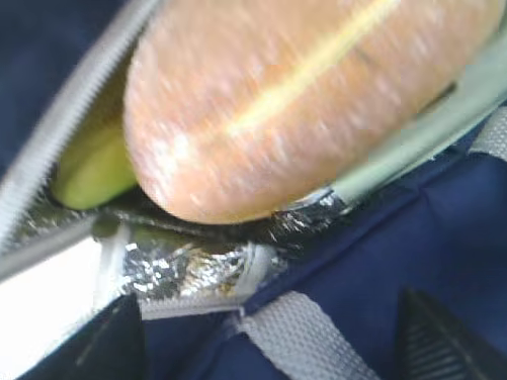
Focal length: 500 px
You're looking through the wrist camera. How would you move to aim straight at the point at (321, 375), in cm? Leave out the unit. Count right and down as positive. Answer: [1.1, 0.3]
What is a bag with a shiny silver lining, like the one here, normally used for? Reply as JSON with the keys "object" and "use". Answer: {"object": "insulated bag", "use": "keeping food and drinks cool or warm while carrying them"}
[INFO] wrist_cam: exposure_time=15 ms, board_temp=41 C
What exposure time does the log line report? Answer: The log line reports an exposure time of 15 ms.
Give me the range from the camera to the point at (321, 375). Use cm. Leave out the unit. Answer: 11.0
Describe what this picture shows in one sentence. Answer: A blurry close-up shows an orange-brown, oblong object with a pale yellow stripe resting at the opening of a dark blue bag with a shiny silver lining, with something yellow-green tucked beside it.
